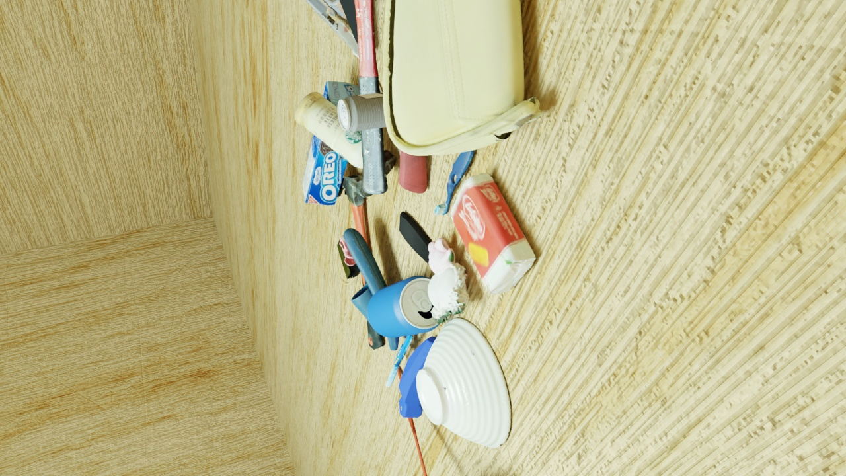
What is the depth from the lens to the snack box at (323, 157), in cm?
102.4
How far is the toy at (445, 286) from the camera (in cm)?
78.1
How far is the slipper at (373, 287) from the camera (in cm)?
99.8
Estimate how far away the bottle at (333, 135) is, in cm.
90.2
